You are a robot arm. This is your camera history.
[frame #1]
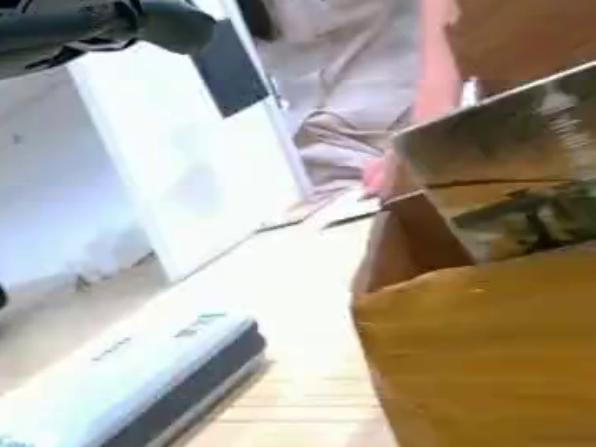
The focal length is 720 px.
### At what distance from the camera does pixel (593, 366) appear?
roughly 13.5 cm

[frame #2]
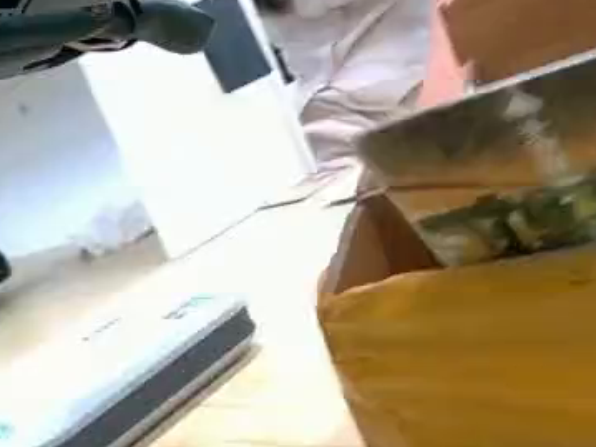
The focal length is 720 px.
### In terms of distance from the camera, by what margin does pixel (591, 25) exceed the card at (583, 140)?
roughly 13.8 cm

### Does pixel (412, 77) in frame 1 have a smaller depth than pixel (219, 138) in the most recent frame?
no

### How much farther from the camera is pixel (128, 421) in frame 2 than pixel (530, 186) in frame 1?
16.1 cm

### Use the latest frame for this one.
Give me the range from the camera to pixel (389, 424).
roughly 15.1 cm

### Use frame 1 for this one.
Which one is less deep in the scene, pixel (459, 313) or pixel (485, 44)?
pixel (459, 313)

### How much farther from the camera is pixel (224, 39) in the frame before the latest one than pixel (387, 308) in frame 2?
41.7 cm

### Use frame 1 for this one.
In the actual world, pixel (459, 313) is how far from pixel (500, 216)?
roughly 2.2 cm

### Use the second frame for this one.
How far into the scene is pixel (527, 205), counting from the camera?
roughly 11.9 cm

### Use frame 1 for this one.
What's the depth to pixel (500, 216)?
roughly 13.3 cm

